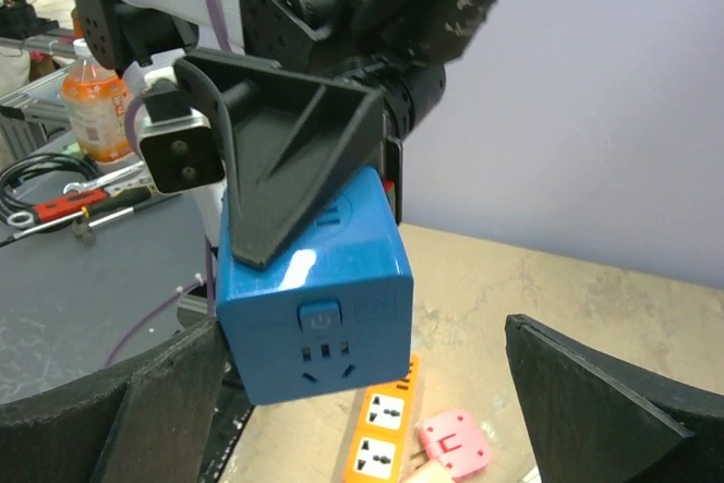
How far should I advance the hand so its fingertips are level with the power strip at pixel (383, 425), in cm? Roughly 9.8 cm.
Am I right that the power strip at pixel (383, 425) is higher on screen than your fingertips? No.
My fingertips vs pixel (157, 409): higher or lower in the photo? Higher.
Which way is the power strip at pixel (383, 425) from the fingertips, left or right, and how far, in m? Right: 0.011 m.
